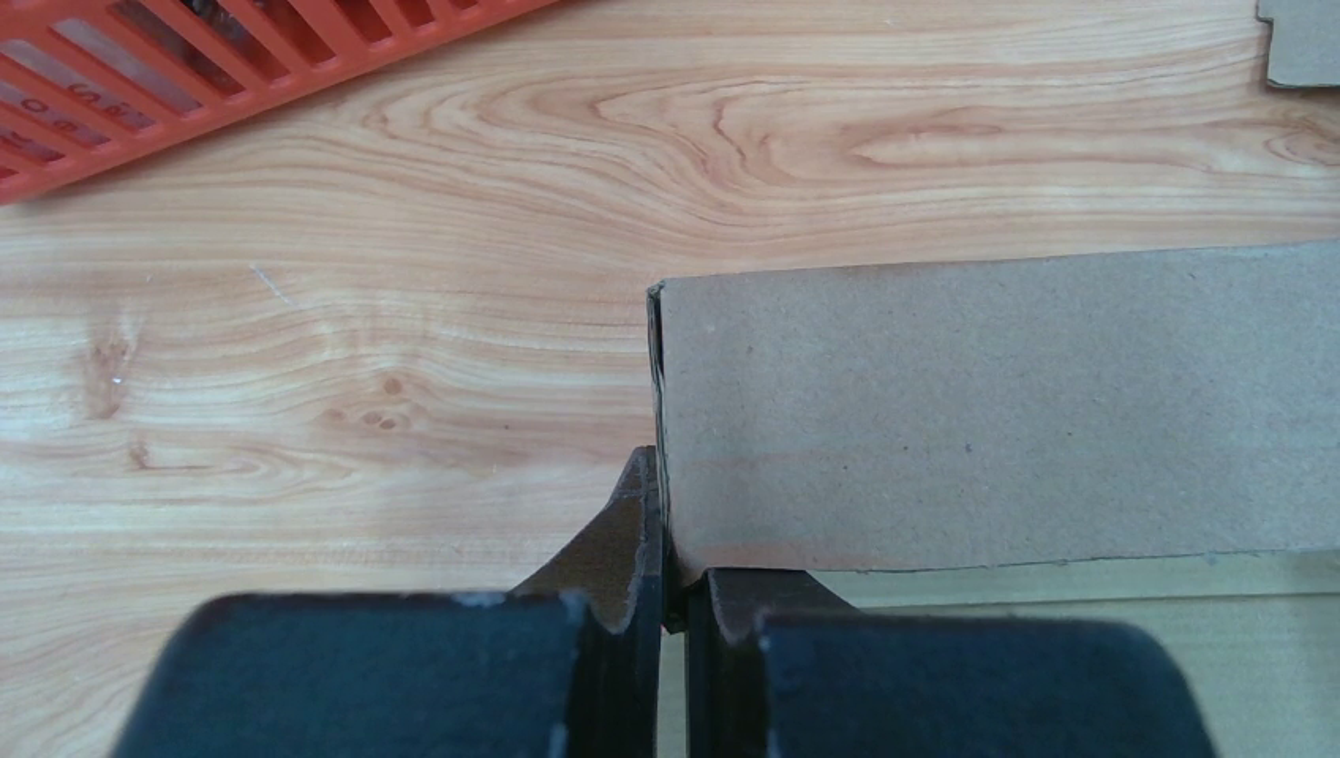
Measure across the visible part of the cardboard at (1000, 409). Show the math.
True span ≈ 4.4 cm
Edges: (993, 262), (1009, 564)
Span in pixels = √((1009 − 993)² + (564 − 262)²) = 302 px
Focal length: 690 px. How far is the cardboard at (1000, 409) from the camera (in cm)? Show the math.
Distance = focal length × true span ÷ span in pixels = 690 × 4.4 ÷ 302 = 10.1 cm
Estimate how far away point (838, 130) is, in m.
0.215
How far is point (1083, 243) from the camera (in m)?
0.201
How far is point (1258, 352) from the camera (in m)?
0.095
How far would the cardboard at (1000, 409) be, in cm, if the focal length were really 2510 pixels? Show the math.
Distance = focal length × true span ÷ span in pixels = 2510 × 4.4 ÷ 302 = 36.6 cm
